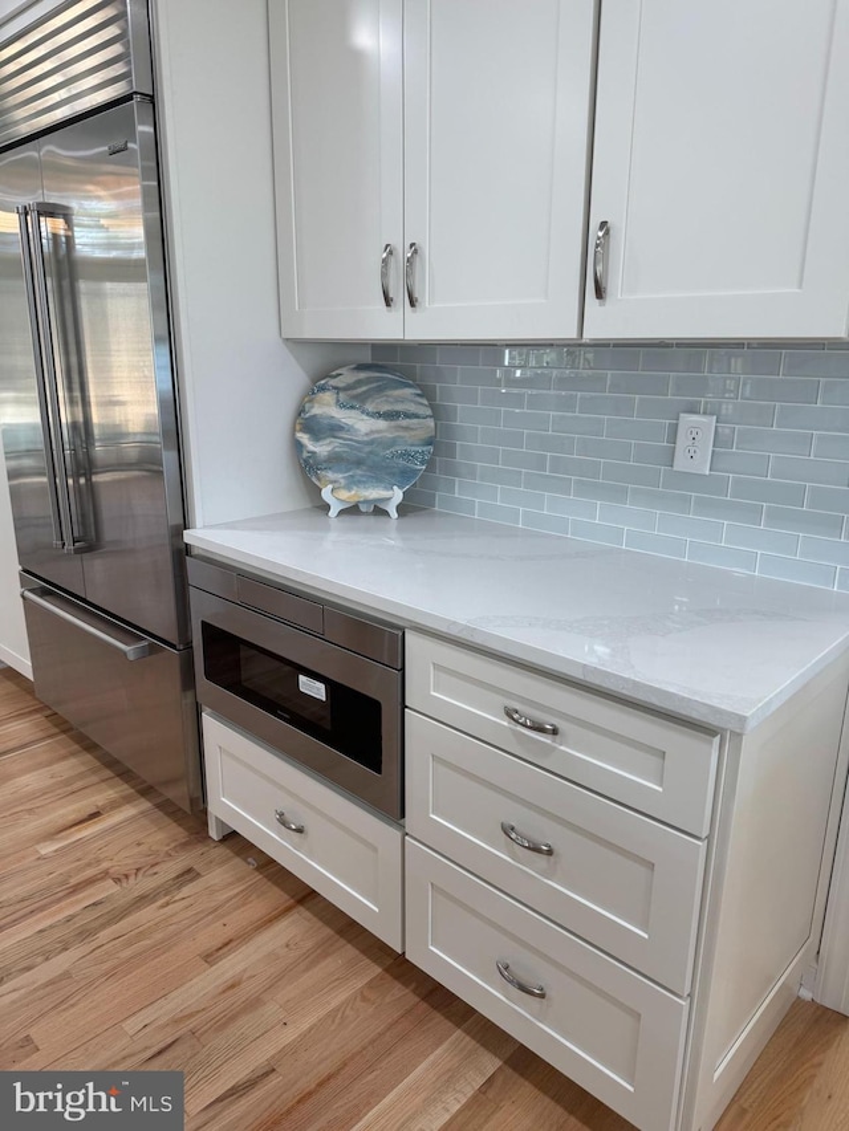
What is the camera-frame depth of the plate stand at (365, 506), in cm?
210.2
